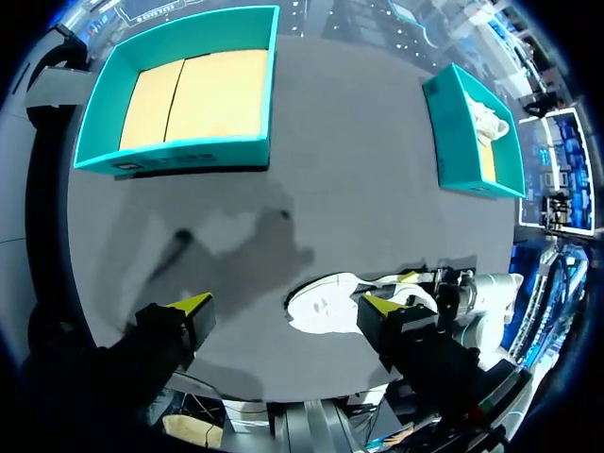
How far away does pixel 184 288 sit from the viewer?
35.0cm

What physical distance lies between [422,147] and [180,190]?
53.7 centimetres

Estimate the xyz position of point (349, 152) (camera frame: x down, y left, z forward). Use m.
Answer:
(-0.144, -0.106, 0.363)

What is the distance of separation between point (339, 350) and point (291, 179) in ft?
1.306

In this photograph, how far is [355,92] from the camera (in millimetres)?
352

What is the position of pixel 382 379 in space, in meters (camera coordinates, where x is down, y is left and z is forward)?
(0.470, -0.267, 0.431)

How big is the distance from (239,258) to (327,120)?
0.317 metres

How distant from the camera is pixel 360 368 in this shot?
414 millimetres

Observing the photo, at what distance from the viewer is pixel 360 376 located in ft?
1.369

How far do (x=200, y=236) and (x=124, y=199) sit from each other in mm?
216

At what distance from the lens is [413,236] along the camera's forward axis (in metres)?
0.395

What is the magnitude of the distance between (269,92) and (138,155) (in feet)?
0.655

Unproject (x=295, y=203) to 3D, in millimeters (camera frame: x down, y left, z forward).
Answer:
(-41, -1, 361)

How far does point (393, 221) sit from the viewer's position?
38.6 centimetres

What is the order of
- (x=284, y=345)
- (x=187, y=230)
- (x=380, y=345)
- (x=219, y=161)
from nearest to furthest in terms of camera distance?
(x=380, y=345)
(x=219, y=161)
(x=187, y=230)
(x=284, y=345)

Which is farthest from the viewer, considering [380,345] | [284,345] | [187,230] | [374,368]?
[374,368]

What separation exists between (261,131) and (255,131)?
0.148 metres

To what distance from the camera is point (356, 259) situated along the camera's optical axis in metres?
0.383

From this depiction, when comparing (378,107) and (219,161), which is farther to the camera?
(378,107)

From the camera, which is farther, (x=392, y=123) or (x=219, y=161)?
(x=392, y=123)

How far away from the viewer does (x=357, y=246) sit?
382 millimetres

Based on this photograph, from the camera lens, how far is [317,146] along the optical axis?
35.6 centimetres
